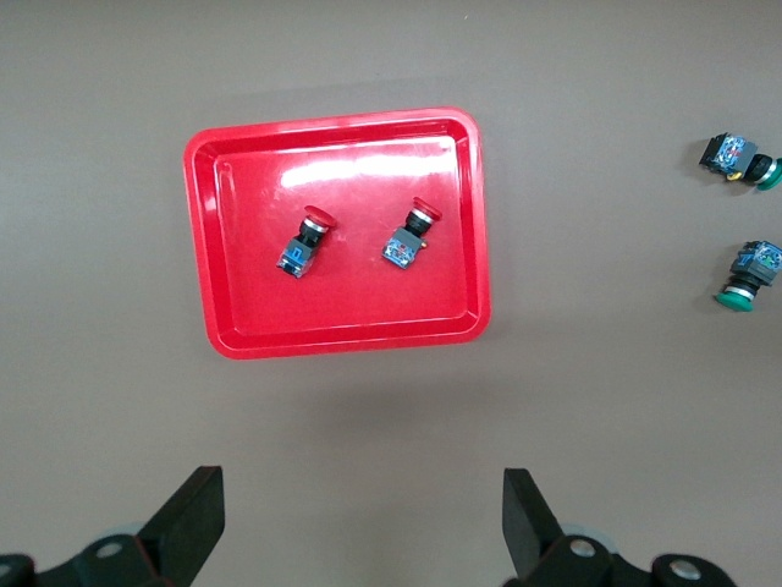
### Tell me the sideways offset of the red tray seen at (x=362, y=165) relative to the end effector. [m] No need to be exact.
0.03 metres to the left.

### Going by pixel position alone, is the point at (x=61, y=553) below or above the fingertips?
Below.

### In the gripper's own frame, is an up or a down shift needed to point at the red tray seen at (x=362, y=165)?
Up.

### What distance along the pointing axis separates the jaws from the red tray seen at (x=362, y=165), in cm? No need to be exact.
40 centimetres.

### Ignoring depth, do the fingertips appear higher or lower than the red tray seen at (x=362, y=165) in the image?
Lower.

